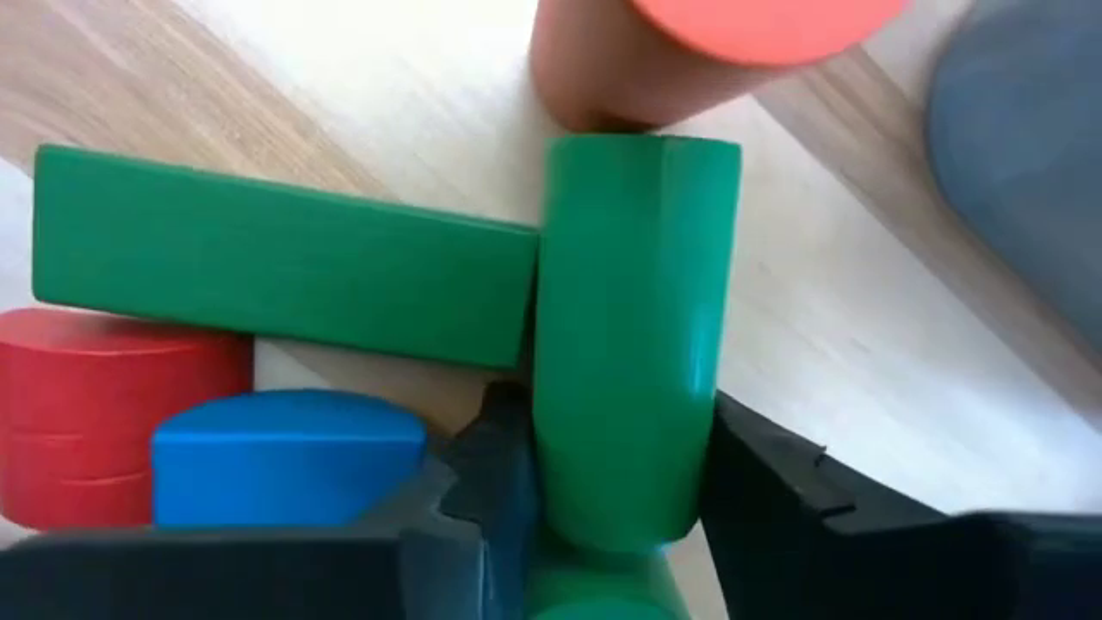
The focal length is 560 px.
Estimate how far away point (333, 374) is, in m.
0.102
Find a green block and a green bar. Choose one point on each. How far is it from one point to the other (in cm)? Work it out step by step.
Green block: at (629, 328), depth: about 8.0 cm
Green bar: at (274, 259), depth: about 8.4 cm
Offset across the image: about 5.4 cm
Depth offset = 8.4 - 8.0 = 0.4 cm
Distance = sqrt(offset across the image^2 + depth offset^2) = sqrt(5.4^2 + 0.4^2) = 5.4 cm
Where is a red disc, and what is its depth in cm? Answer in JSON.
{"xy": [86, 405], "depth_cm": 8.1}
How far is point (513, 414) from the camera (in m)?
0.092
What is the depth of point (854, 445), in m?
0.115
